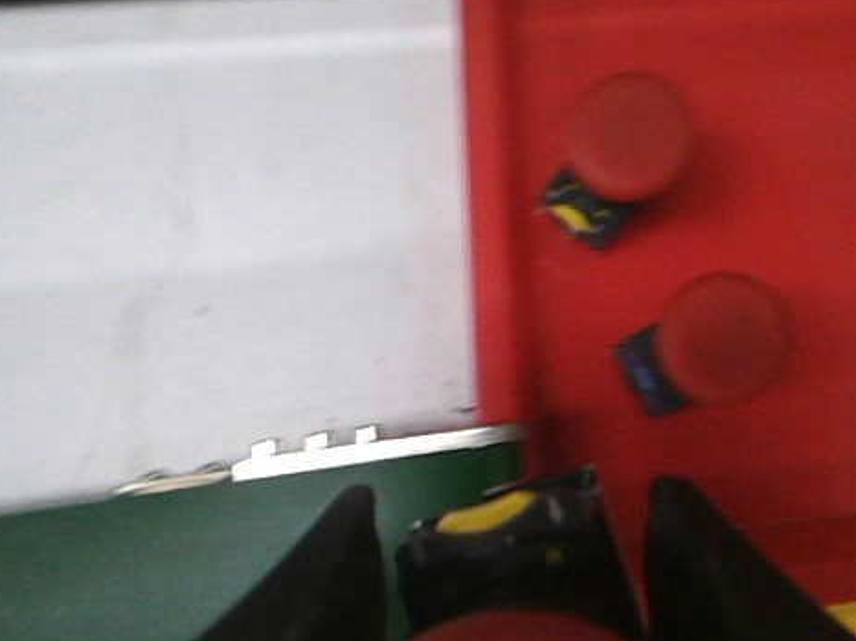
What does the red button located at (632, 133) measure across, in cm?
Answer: ~3.7 centimeters
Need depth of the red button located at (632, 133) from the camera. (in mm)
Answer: ~261 millimeters
